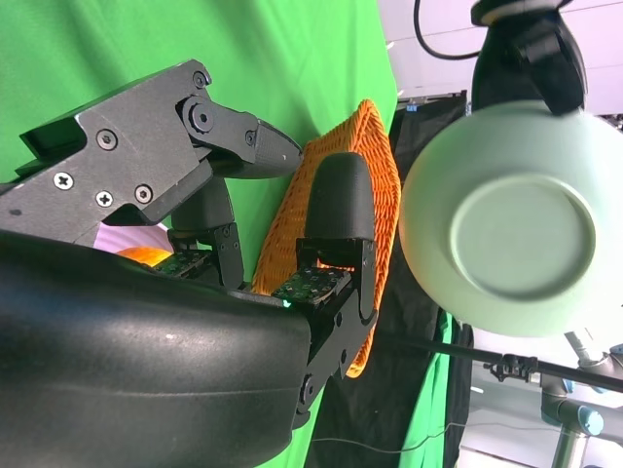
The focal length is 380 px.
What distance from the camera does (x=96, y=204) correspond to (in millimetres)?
85

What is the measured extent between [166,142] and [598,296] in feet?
0.933

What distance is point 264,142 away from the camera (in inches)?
5.42

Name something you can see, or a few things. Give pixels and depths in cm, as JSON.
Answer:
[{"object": "bowl", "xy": [507, 220], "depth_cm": 25.6}]

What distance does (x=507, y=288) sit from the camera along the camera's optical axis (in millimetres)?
266

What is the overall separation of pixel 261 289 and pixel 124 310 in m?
0.312

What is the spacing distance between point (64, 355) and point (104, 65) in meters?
0.240

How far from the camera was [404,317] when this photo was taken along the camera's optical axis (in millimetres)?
901

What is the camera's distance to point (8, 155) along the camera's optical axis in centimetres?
19.2

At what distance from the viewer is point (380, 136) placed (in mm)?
476

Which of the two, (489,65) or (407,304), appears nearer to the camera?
(489,65)

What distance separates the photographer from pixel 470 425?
5.307 ft

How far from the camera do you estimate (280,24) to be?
1.367 feet

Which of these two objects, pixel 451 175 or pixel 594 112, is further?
pixel 594 112

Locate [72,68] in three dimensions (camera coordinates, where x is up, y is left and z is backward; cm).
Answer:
(9.6, 14.3, -22.0)

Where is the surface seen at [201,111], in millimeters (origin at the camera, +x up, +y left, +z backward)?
(35, 33, -110)

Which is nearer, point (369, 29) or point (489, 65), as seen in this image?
point (489, 65)

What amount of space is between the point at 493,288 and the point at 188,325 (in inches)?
9.89
